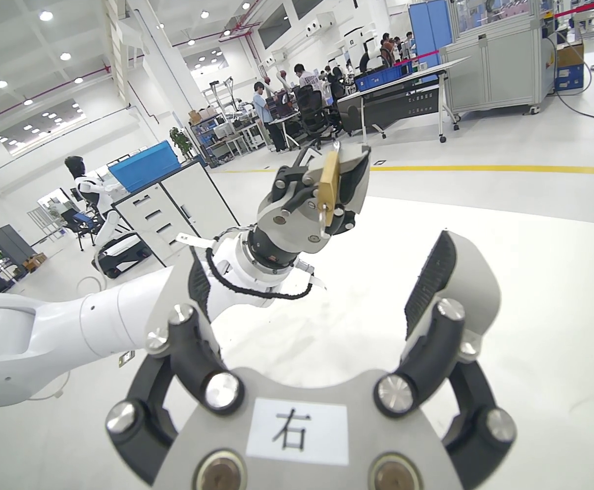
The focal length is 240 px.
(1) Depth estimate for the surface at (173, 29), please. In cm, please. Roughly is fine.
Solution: Roughly 465 cm
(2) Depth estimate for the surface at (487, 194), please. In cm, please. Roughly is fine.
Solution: Roughly 149 cm
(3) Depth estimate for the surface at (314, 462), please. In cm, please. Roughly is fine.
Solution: Roughly 5 cm
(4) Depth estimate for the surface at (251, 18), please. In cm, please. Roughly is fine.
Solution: Roughly 535 cm
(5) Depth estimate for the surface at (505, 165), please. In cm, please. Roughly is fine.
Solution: Roughly 164 cm
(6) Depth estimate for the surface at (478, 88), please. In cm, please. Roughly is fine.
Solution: Roughly 225 cm
